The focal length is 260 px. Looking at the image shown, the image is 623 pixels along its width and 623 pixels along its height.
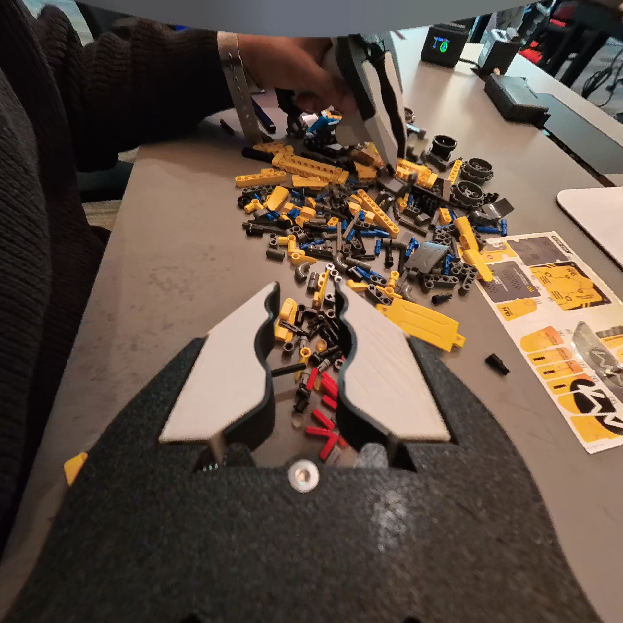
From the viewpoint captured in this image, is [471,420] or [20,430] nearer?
[471,420]

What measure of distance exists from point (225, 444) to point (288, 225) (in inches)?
8.53

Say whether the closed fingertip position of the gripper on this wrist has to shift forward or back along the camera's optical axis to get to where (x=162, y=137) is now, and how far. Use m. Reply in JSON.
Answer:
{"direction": "forward", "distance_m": 0.167}

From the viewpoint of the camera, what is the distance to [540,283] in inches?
9.66

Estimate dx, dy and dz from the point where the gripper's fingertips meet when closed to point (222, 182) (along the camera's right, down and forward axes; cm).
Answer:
(-9.7, -12.7, 13.4)

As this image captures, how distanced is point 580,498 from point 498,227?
236mm

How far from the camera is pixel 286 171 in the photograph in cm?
30.5

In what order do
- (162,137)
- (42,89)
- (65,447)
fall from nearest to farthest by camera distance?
(65,447), (42,89), (162,137)

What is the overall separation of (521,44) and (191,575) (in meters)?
0.797

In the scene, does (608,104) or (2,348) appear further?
(608,104)

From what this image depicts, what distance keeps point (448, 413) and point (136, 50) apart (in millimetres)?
409

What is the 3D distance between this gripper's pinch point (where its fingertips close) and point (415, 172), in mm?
234

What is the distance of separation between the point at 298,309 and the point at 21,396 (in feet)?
0.530

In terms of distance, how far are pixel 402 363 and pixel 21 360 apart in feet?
0.611

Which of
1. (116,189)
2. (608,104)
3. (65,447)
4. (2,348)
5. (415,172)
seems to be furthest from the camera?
(608,104)

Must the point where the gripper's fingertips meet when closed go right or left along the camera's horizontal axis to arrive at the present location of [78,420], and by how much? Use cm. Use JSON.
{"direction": "left", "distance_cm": 14.1}

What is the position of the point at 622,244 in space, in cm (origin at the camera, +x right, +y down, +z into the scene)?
(33.0, -7.1, 27.7)

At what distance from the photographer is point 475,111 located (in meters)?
0.432

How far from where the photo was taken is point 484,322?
21.8 cm

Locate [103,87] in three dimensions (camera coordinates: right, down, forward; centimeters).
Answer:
(-21.6, -23.3, 27.2)

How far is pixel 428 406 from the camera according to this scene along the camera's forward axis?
71 mm

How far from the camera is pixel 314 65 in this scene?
0.823 feet

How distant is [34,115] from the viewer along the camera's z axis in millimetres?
197

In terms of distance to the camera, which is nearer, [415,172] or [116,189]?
[415,172]

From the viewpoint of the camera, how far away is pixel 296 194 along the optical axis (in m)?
0.279

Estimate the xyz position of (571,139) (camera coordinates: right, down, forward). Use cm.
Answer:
(40.5, -26.7, 40.6)

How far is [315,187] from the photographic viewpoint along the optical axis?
0.932 ft
